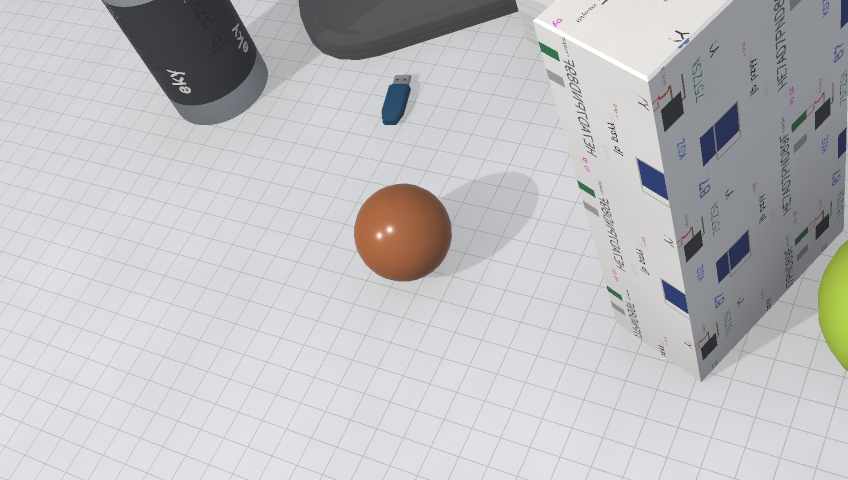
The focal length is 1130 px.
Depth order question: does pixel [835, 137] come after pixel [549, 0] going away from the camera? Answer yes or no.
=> no
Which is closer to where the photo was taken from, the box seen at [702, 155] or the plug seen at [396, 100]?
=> the box
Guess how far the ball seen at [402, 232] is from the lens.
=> 17.2 in
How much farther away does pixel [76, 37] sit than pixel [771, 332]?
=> 8.6 in
